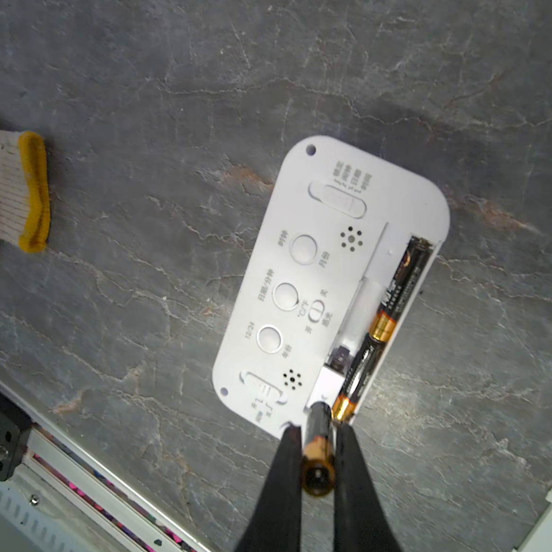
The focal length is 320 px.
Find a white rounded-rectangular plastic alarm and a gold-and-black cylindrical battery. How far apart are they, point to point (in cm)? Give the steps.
White rounded-rectangular plastic alarm: pixel (356, 219), depth: about 13.5 cm
Gold-and-black cylindrical battery: pixel (318, 470), depth: about 8.3 cm
Offset in the image plane: about 7.0 cm
Depth offset = 13.5 - 8.3 = 5.2 cm
Distance = sqrt(offset in the image plane^2 + depth offset^2) = sqrt(7.0^2 + 5.2^2) = 8.7 cm
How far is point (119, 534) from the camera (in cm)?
27.3
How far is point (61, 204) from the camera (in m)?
0.23
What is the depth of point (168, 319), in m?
0.22
